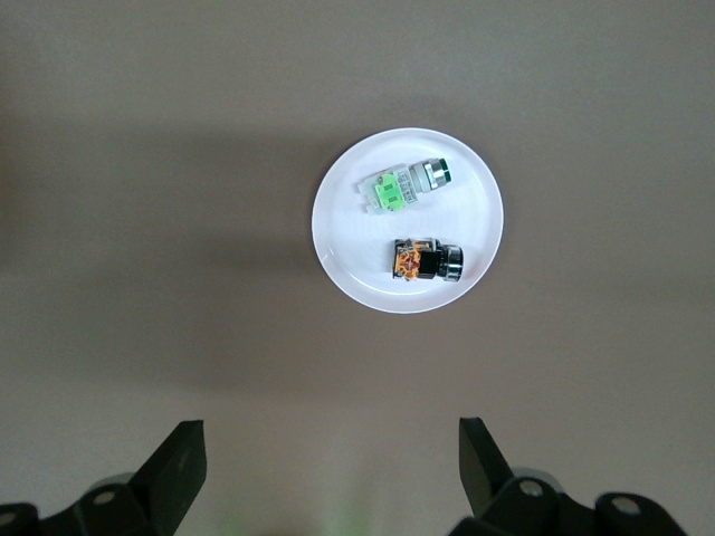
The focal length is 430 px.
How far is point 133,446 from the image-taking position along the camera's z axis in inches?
21.13

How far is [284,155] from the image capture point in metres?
0.411

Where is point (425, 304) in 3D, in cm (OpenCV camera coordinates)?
(6.7, 3.6, 44.7)

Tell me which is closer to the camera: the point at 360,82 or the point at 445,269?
the point at 360,82

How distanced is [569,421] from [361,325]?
0.281m

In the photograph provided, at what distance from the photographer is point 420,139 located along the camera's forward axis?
39.5cm

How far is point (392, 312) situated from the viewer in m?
0.447

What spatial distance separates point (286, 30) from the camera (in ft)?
1.226

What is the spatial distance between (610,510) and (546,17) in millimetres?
398

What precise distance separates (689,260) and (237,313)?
0.479 m

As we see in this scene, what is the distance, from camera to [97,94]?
0.393m

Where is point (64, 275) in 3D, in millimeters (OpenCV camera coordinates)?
(-316, 6, 457)

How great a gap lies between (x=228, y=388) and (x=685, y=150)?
53.5 cm

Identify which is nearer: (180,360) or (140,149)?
(140,149)

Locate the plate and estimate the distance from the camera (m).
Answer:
(349,223), 0.431 m

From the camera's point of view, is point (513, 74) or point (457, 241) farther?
point (457, 241)

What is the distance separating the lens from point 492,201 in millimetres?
413

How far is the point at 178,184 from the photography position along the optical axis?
1.384 feet
